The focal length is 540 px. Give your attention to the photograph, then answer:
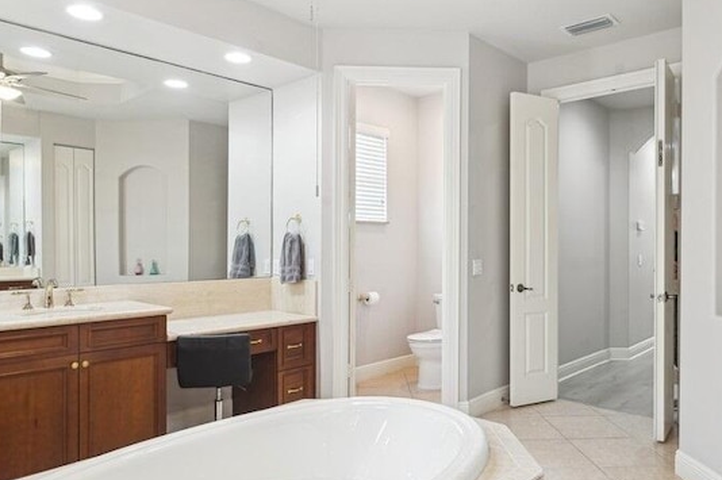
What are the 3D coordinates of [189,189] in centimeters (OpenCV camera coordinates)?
(-113, -33, 363)

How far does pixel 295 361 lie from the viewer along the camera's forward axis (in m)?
3.47

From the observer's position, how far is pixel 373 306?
4783mm

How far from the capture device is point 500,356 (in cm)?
396

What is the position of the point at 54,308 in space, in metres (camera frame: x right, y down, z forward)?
(-1.60, 0.36, 2.90)

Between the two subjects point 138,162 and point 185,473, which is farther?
point 138,162

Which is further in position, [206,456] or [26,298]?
[26,298]

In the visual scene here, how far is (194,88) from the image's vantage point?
3.61 metres

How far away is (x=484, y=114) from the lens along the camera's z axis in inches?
148

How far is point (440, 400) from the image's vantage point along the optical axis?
4048mm

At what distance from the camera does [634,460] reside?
294 centimetres

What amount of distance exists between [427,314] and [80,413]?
3231mm

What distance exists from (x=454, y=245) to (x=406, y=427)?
1.60 metres

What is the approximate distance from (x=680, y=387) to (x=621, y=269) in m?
3.02

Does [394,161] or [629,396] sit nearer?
[629,396]

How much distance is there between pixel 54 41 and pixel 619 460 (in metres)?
3.85

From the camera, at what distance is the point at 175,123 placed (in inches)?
141

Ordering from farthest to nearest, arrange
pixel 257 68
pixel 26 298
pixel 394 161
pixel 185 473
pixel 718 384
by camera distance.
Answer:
1. pixel 394 161
2. pixel 257 68
3. pixel 26 298
4. pixel 718 384
5. pixel 185 473

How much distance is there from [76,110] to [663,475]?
3781 mm

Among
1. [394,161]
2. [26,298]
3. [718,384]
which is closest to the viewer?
[718,384]

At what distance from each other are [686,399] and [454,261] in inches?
61.1

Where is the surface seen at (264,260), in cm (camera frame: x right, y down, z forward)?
(-69, 15, 392)

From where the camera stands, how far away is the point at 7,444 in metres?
2.40
